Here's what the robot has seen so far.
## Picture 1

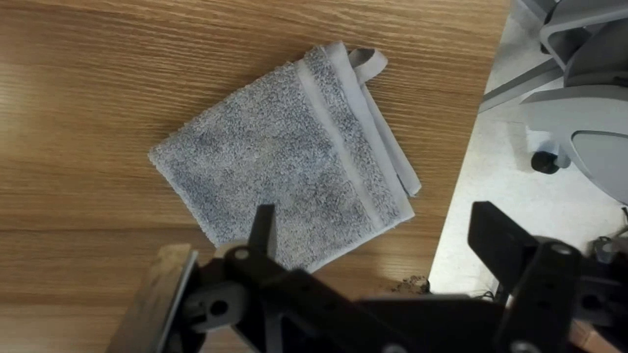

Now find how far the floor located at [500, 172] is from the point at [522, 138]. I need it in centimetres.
~11.5 centimeters.
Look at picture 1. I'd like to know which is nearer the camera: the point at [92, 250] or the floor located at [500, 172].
The point at [92, 250].
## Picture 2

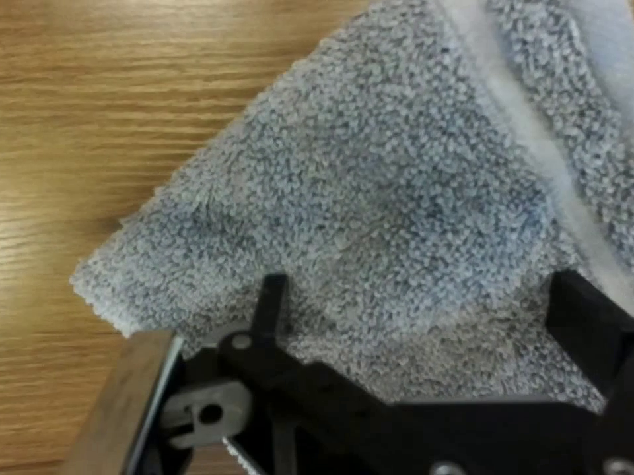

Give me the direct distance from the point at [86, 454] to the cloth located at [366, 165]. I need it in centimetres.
~10.2 centimeters.
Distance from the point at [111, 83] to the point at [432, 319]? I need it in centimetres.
~12.5 centimeters.
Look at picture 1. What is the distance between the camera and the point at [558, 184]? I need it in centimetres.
~111.2 centimeters.
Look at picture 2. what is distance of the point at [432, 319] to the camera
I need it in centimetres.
~16.0 centimeters.
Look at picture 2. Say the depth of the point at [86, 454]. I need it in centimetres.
~8.4 centimeters.
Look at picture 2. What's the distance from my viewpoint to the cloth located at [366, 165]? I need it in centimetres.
~14.7 centimeters.
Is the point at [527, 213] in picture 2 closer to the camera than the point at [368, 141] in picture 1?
Yes.
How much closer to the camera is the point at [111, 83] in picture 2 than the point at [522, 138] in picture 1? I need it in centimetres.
88.5 centimeters.
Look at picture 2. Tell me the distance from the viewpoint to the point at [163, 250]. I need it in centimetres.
~15.5 centimeters.
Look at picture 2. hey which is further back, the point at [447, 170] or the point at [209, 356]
The point at [447, 170].
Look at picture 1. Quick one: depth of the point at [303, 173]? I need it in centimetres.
~29.7 centimeters.
